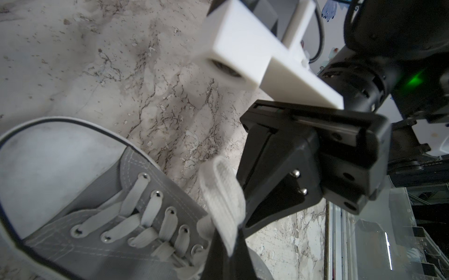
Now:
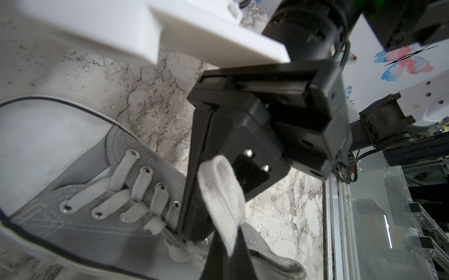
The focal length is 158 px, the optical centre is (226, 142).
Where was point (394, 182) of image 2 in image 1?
[397, 203]
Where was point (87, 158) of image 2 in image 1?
[101, 182]
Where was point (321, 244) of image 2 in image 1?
[321, 268]
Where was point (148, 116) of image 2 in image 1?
[159, 132]
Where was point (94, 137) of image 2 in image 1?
[109, 160]
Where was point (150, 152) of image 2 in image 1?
[160, 174]
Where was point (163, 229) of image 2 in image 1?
[171, 255]
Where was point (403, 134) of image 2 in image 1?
[412, 161]
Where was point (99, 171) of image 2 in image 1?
[110, 195]
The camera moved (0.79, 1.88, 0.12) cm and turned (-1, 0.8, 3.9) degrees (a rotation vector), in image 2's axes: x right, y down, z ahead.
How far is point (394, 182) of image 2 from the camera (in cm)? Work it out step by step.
In image 1: (397, 203)
Lens distortion: small
Without the rotation = (397, 203) rotated by (1, -0.8, -3.9) degrees = (395, 188)
Parallax in y = 188 - 182 = 6 px, too small to triangulate
Estimated depth: about 57.9 cm
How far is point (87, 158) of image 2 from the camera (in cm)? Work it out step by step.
In image 1: (101, 182)
Lens distortion: small
Without the rotation = (101, 182) rotated by (1, -0.8, -3.9) degrees = (101, 188)
Parallax in y = 188 - 158 = 30 px
Pixels from centre = 188 - 142 = 46 px
Depth = (focal length * move down - pixels from centre * move ahead) / parallax = (158 * 1.88 - 46 * 0.12) / 30 = (297.04 - 5.52) / 30 = 291.52 / 30 = 9.7 cm
